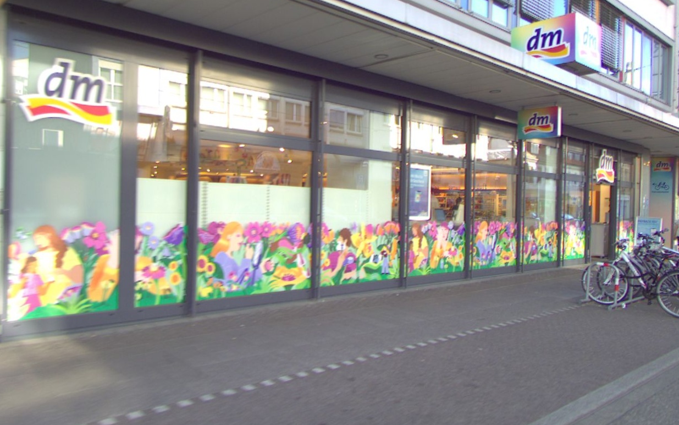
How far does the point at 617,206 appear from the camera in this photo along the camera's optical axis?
55.5 feet

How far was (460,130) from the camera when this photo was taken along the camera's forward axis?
12.2m

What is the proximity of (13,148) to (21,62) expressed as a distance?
833 millimetres

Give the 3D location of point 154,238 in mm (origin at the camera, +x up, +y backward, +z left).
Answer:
(-292, -6205, 2166)

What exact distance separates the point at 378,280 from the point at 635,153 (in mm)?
12272

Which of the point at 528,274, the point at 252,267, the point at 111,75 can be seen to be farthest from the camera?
the point at 528,274

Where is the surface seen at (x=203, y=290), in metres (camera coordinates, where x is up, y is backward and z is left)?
(-0.94, -6.69, 1.70)

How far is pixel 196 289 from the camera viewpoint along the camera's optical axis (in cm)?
648

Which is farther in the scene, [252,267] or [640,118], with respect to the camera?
[640,118]

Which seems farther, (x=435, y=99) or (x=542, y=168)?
(x=542, y=168)

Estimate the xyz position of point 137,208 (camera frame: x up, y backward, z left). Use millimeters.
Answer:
(43, -5984, 2296)

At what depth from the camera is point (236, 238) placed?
7.05 meters

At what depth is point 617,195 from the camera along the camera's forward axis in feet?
55.4

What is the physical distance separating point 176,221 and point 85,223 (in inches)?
44.2

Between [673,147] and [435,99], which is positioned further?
[673,147]

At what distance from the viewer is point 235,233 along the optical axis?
7041mm

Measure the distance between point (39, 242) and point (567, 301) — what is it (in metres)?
7.85

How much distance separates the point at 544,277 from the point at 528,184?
2.05 metres

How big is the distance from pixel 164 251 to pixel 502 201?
1550 cm

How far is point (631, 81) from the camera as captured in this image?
17212mm

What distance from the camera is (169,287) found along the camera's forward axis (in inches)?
251

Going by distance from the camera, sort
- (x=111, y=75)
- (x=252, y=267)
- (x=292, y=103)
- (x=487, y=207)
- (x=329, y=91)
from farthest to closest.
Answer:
(x=487, y=207) > (x=292, y=103) > (x=329, y=91) > (x=252, y=267) > (x=111, y=75)

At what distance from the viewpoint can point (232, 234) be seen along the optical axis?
23.0 ft
